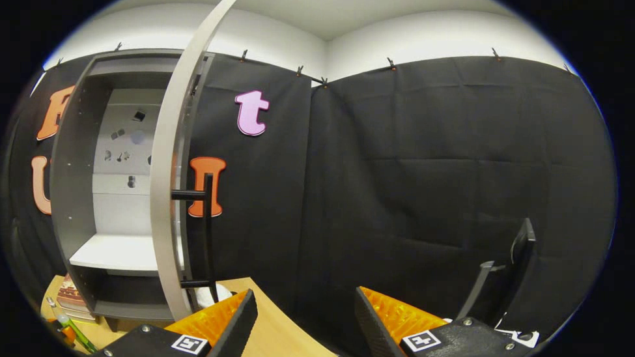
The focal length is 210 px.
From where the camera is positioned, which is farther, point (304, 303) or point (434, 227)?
point (304, 303)

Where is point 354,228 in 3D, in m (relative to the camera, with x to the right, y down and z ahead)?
(0.085, 0.125, 0.447)

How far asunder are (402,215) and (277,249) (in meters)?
0.343

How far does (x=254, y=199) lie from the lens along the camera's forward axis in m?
0.473

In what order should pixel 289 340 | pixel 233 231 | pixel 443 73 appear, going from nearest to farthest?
pixel 289 340 → pixel 443 73 → pixel 233 231

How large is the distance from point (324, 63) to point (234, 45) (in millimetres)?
434

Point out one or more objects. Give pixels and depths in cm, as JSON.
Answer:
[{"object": "wooden table", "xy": [275, 348], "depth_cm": 19.3}]

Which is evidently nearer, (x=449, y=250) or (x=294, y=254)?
(x=449, y=250)

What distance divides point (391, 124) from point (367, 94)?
117mm

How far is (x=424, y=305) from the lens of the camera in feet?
0.970

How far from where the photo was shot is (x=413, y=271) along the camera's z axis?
1.088 feet

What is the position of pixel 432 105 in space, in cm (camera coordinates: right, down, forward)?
(22.3, -16.4, 33.6)

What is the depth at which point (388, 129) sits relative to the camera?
409 mm

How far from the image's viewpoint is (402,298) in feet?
1.097

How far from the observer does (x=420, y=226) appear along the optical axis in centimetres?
34.1

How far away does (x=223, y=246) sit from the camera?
417 millimetres

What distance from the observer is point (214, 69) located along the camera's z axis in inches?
14.76

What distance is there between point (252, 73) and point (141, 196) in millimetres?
402
